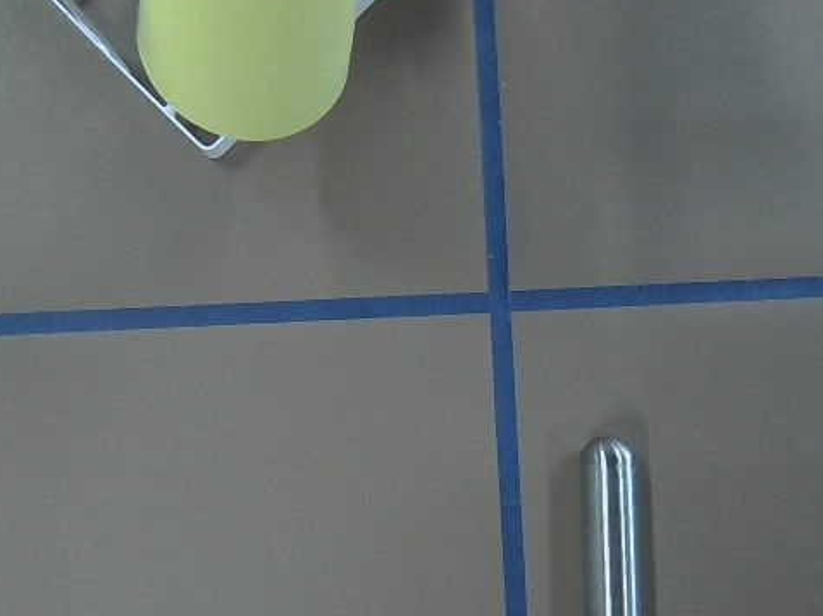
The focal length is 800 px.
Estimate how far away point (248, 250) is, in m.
0.367
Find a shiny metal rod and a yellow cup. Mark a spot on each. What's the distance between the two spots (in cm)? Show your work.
Shiny metal rod: at (613, 510), depth ≈ 36.6 cm
Yellow cup: at (241, 33), depth ≈ 23.5 cm
Offset in the image plane ≈ 21.7 cm
Depth offset = 36.6 - 23.5 = 13.1 cm
Straight-line distance = sqrt(offset in the image plane^2 + depth offset^2) = sqrt(21.7^2 + 13.1^2) = 25.3 cm
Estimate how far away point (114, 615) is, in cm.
36.4
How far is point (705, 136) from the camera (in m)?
0.373
